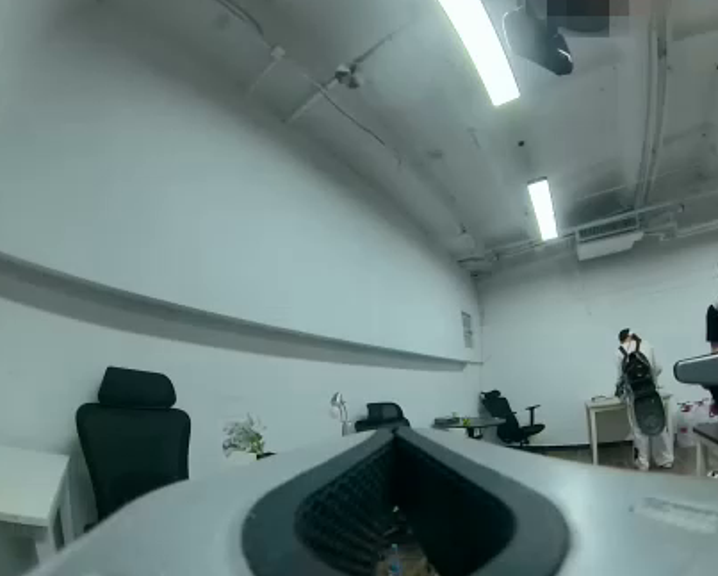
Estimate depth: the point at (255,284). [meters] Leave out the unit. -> 1.48
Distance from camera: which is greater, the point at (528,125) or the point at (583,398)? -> point at (583,398)
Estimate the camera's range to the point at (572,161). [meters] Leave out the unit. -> 2.27
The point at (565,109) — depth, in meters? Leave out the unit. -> 1.77
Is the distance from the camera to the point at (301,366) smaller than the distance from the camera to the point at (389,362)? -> Yes.
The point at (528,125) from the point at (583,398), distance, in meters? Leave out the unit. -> 3.66
